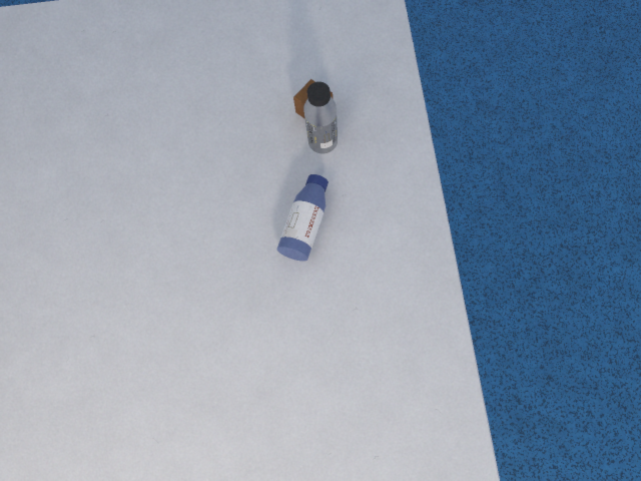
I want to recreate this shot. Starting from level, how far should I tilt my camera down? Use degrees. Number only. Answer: 68
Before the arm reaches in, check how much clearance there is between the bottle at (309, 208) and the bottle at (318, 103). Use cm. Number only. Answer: 5.3
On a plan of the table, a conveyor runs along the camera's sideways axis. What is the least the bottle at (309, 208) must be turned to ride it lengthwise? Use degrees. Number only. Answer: 73
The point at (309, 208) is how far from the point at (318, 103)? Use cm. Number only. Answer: 13.8
